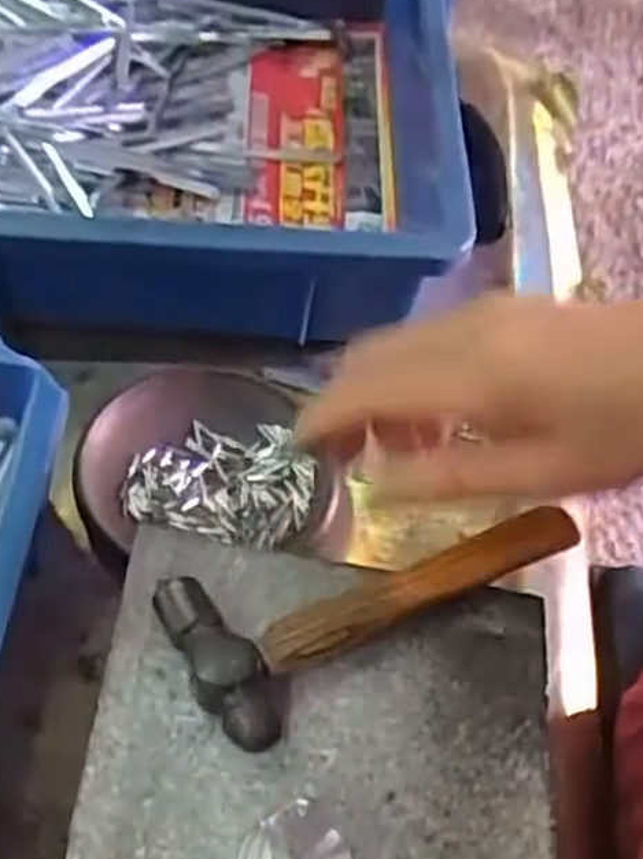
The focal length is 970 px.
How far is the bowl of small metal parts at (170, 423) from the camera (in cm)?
43.5
